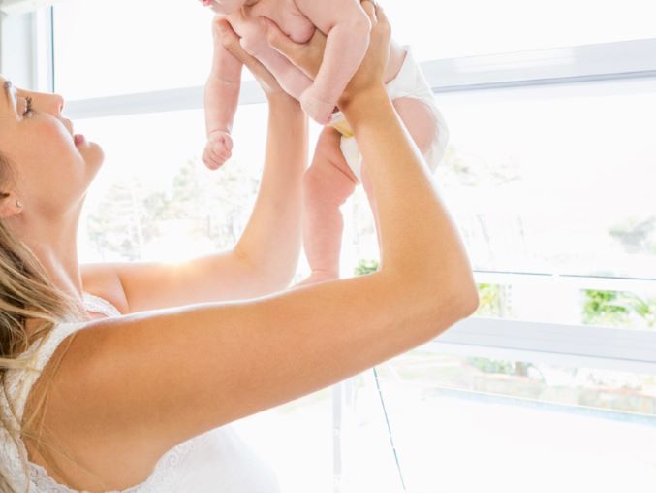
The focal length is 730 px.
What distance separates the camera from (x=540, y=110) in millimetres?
1862

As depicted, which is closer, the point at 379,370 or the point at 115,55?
the point at 379,370

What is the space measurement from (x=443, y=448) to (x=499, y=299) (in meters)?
0.48

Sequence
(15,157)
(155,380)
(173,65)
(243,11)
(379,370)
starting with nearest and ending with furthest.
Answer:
(155,380) < (15,157) < (243,11) < (379,370) < (173,65)

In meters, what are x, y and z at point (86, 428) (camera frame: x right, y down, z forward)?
(-0.25, 0.19, 0.76)

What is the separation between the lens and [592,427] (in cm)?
184

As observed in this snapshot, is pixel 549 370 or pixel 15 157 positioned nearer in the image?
pixel 15 157

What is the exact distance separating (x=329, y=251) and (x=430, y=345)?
885 mm

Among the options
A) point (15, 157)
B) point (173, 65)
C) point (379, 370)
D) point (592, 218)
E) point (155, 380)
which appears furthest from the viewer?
point (173, 65)

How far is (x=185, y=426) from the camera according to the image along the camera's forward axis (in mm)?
749

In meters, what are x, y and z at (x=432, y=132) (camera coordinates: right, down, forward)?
(0.17, -0.18, 1.18)

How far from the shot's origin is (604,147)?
179 centimetres

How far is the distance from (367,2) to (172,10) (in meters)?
1.70

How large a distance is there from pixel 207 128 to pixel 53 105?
333 millimetres

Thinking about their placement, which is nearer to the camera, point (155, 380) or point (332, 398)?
point (155, 380)

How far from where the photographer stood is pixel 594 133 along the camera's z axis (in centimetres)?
179

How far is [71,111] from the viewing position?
2.77 meters

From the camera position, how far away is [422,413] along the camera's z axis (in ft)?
6.89

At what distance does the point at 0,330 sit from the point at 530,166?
1.43 meters

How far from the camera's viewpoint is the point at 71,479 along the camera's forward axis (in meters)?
0.79

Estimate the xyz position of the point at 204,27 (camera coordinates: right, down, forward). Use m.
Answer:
(-0.42, -0.75, 2.47)

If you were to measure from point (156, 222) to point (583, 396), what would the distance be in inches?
60.5

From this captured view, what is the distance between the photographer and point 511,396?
1.93 metres
